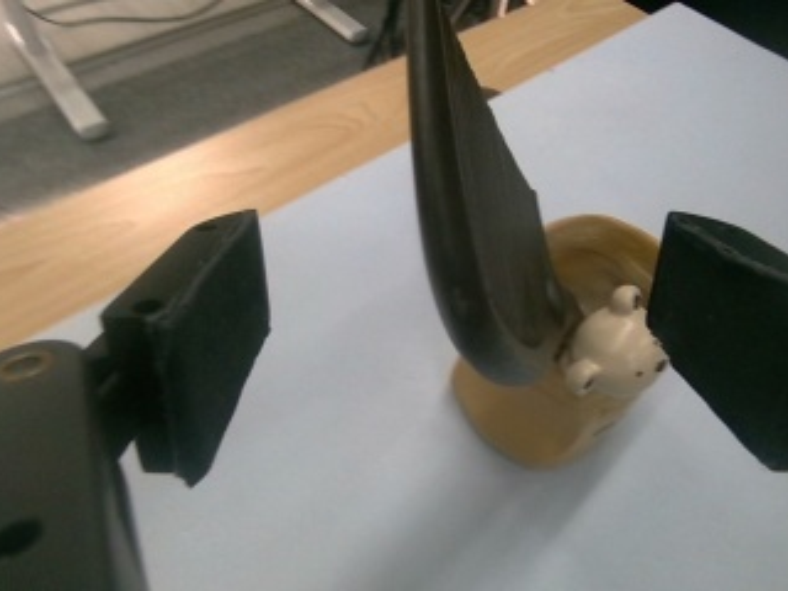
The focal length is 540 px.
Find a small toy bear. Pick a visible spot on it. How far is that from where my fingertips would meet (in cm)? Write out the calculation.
Where the fingertips would meet: pixel (449, 272), depth ≈ 10.8 cm
Small toy bear: pixel (616, 360), depth ≈ 15.3 cm
Ahead = object depth − fingertip depth = 15.3 − 10.8 = 4.5 cm
Right of the fingertips ≈ 5.0 cm
Down from the fingertips ≈ 2.3 cm
Straight-line distance = √(ahead² + right² + down²) = √(4.5² + 5.0² + 2.3²) = 7.1 cm
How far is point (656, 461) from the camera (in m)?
0.239
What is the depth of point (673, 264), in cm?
10.2
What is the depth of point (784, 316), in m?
0.077
